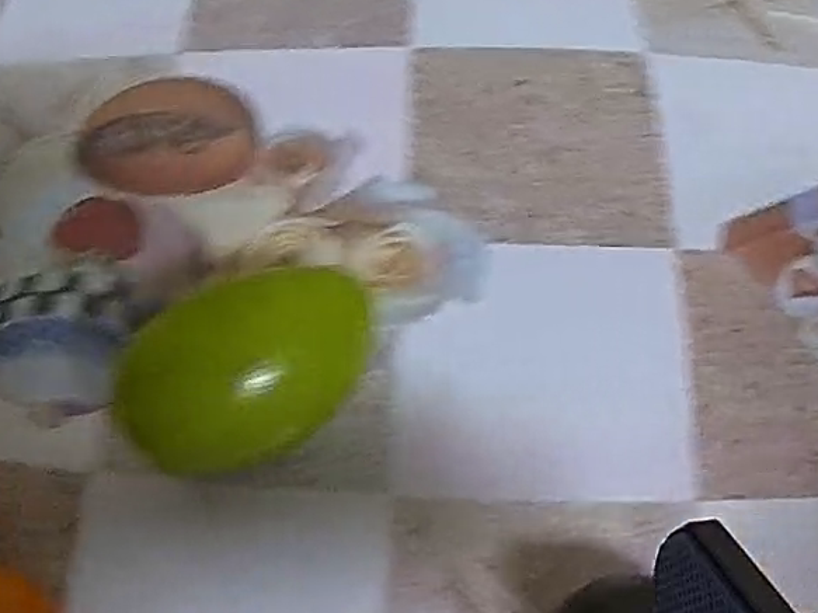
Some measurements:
Give me the width of the green fruit near [239, 372], please. 35 mm.
Find the distance between the green fruit near [239, 372] and the camera. 158 mm.
Give me a length estimate for the green fruit near [239, 372]. 53 mm.
